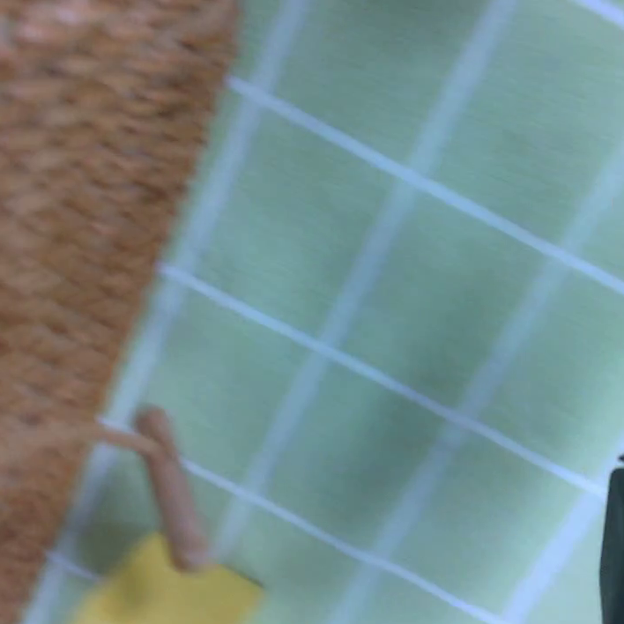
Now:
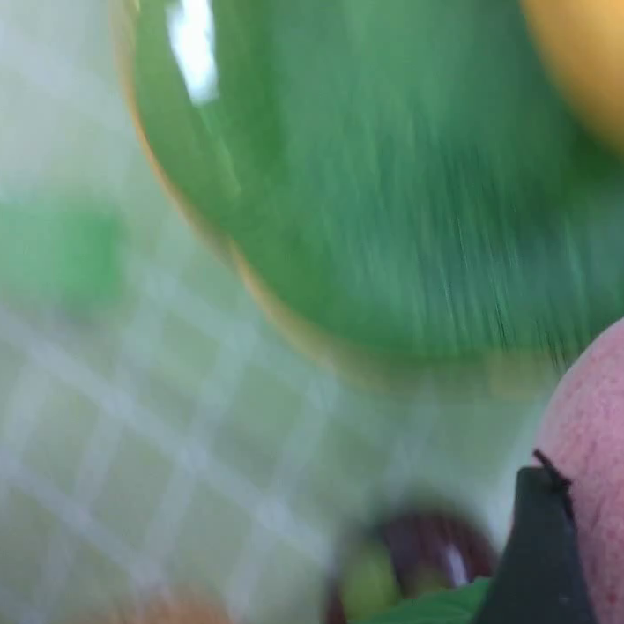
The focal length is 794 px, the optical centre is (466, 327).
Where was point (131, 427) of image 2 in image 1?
out of view
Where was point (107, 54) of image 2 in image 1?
out of view
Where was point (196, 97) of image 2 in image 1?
out of view
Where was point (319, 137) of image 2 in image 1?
out of view
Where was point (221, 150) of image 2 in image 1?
out of view
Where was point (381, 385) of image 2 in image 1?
out of view
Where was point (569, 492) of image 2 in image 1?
on the gripper
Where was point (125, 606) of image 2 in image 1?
out of view
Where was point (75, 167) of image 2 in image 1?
out of view
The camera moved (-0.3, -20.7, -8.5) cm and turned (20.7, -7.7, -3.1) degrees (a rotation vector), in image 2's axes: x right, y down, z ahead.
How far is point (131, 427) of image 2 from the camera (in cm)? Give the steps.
Same point in image 1: out of view, so can't triangulate
Depth by eye ≈ 33.5 cm
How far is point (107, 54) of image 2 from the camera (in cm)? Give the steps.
Same point in image 1: out of view, so can't triangulate
Depth by eye ≈ 34.8 cm
